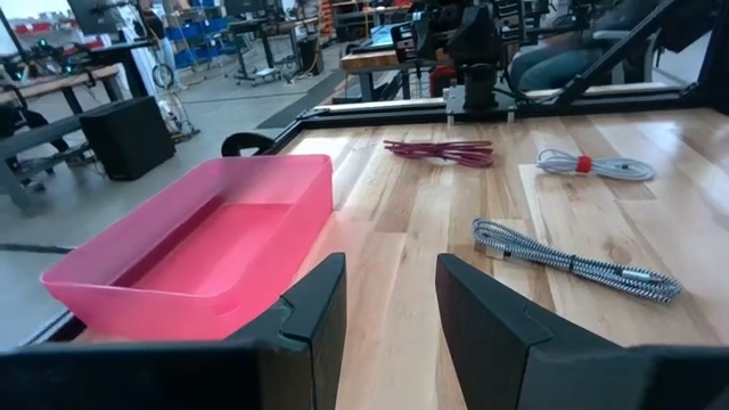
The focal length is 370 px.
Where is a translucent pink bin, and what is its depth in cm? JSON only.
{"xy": [205, 246], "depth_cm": 42.6}
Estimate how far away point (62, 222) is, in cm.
253.1
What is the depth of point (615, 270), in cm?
29.4
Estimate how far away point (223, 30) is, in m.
4.580
